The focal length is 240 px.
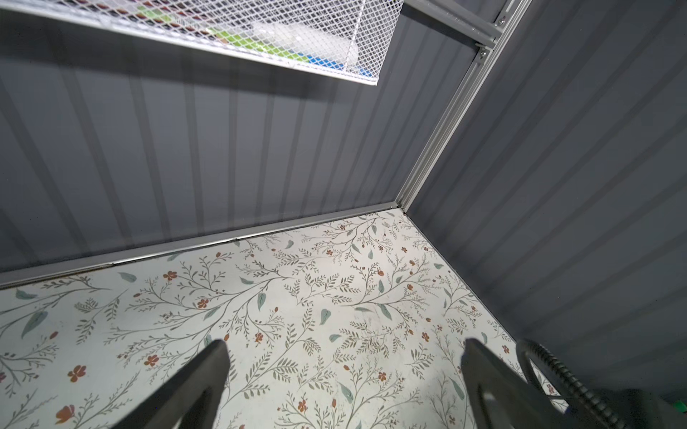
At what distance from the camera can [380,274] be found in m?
0.557

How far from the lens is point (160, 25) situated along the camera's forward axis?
0.618 feet

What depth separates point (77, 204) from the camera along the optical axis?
35.1 centimetres

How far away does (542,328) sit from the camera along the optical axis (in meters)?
0.548

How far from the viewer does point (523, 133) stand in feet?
1.730

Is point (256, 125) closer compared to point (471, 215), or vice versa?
point (256, 125)

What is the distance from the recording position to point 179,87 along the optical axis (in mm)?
320

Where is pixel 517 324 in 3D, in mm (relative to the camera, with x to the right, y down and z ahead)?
(430, 254, 591)

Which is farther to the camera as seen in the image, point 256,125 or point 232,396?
point 256,125

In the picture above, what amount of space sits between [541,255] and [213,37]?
2.228ft

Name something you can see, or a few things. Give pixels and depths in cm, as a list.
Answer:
- back wall (186, 148): 37.6 cm

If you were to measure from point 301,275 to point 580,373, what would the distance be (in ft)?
2.034

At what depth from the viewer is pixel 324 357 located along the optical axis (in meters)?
0.397

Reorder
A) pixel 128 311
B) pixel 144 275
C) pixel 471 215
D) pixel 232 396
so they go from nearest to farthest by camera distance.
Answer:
pixel 232 396
pixel 128 311
pixel 144 275
pixel 471 215

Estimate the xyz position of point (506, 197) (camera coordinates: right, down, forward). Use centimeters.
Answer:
(39.0, -3.7, 57.3)

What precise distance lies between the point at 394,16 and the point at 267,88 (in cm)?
20.7

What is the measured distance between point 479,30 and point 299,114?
40.4 cm

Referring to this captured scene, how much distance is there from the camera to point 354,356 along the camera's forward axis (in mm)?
412
